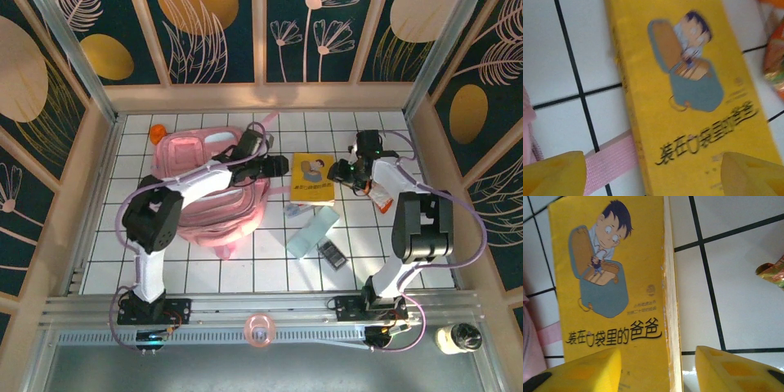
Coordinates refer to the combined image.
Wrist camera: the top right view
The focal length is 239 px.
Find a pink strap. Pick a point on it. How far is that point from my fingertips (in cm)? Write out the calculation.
Where the fingertips would meet: at (652, 163), depth ≈ 9.4 cm
Pink strap: at (611, 163), depth ≈ 19.4 cm
Forward = object depth - fingertip depth = 19.4 - 9.4 = 10.0 cm
Right of the fingertips ≈ -3.2 cm
Down from the fingertips ≈ 3.6 cm
Straight-line distance = √(forward² + right² + down²) = √(10.0² + (-3.2)² + 3.6²) = 11.1 cm
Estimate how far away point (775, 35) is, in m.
0.348
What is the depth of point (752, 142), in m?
0.235
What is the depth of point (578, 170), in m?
0.085
